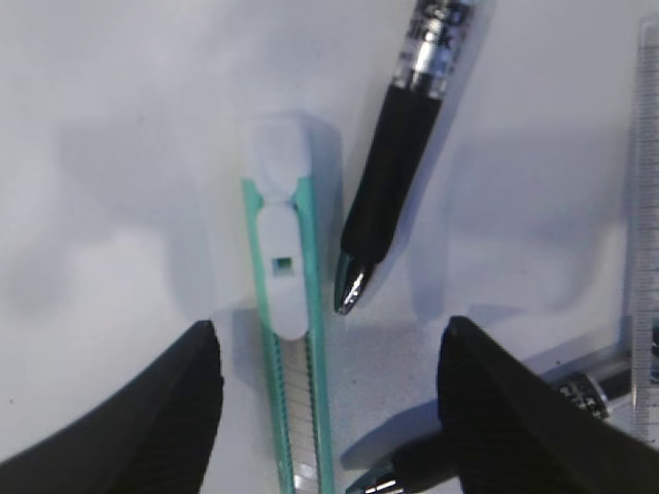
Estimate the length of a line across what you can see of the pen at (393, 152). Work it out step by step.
Physical size ≈ 1.1 cm
Edges: (371, 145), (419, 161)
Apparent size = √((419 − 371)² + (161 − 145)²) = 51 px
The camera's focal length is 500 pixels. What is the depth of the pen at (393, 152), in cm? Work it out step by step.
Depth = focal length × physical size / apparent size = 500 × 1.1 / 51 = 10.8 cm
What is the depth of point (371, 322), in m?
0.132
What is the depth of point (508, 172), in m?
0.120
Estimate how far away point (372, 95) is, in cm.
11.3
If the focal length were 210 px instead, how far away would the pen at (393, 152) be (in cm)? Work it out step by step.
Depth = focal length × physical size / apparent size = 210 × 1.1 / 51 = 4.5 cm
